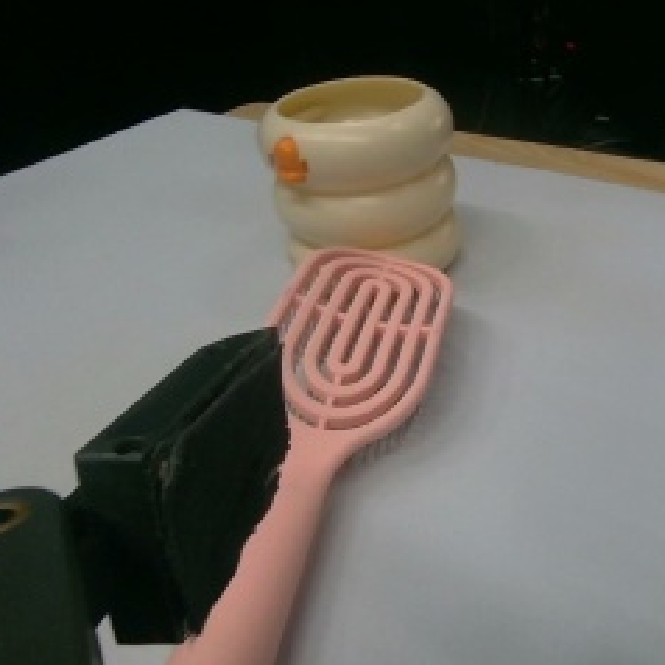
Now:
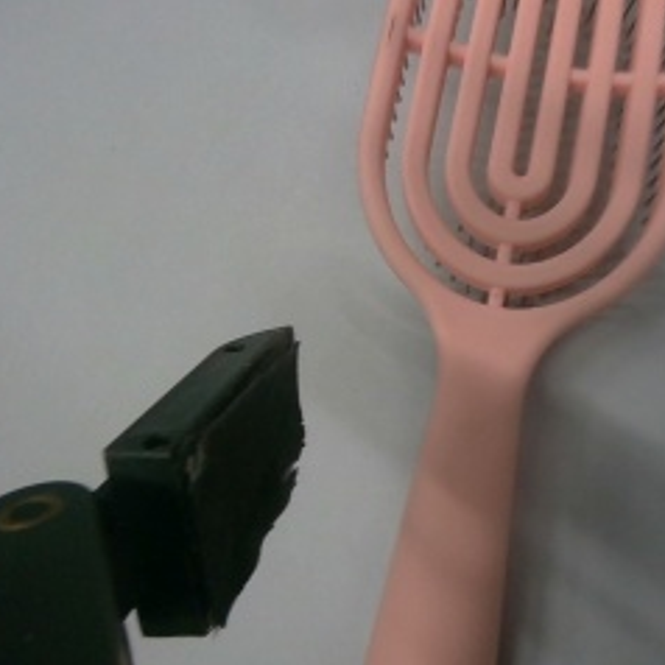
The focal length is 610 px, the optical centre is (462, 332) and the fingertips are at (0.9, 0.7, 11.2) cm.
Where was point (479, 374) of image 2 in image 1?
[304, 464]
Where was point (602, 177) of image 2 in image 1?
[387, 368]
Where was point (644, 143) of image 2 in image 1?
[411, 354]
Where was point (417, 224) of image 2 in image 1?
[282, 383]
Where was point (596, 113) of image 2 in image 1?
[388, 341]
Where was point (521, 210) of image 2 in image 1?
[342, 381]
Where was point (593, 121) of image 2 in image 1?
[386, 344]
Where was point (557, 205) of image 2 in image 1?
[362, 379]
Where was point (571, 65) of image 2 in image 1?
[378, 320]
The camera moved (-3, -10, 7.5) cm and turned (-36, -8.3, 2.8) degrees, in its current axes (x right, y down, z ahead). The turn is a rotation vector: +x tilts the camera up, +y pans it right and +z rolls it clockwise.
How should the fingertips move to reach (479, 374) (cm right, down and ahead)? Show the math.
In image 1: (304, 464)
Lens distortion: small
Without the rotation = (304, 464) rotated by (36, 8.3, -2.8) degrees = (388, 70)
Shift in y = 70 - 374 = -304 px
Pixels from centre = 70 - 332 = -262 px
Depth = (focal length × move down - pixels from centre × move ahead) / shift = (610 × (-10) - (-262) × 7.5) / (-304) = (-6100 - (-1965)) / (-304) = -4135 / (-304) = 13.6 cm
Right of the camera = (x - centre x) × depth / focal length = (479 - 462) × 13.6 / 610 = 0.4 cm
Down from the camera = (y - centre y) × depth / focal length = (374 - 332) × 13.6 / 610 = 0.9 cm
From the fingertips = (right, down, depth) - fingertips = (0.4, 0.9, 13.6) - (0.9, 0.7, 11.2) = (-0.5, 0.2, 2.4) cm
Would closing now pinch that exact spot? no
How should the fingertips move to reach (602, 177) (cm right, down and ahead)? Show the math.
In image 1: (387, 368)
Lens distortion: small
Without the rotation = (387, 368) rotated by (36, 8.3, -2.8) degrees = (465, -55)
Shift in y = -55 - 177 = -232 px
Pixels from centre = -55 - 332 = -387 px
Depth = (focal length × move down - pixels from centre × move ahead) / shift = (610 × (-10) - (-387) × 7.5) / (-232) = (-6100 - (-2902.5)) / (-232) = -3197.5 / (-232) = 13.8 cm
Right of the camera = (x - centre x) × depth / focal length = (602 - 462) × 13.8 / 610 = 3.2 cm
Down from the camera = (y - centre y) × depth / focal length = (177 - 332) × 13.8 / 610 = -3.5 cm
From the fingertips = (right, down, depth) - fingertips = (3.2, -3.5, 13.8) - (0.9, 0.7, 11.2) = (2.3, -4.2, 2.6) cm
Would closing now pinch that exact spot? no
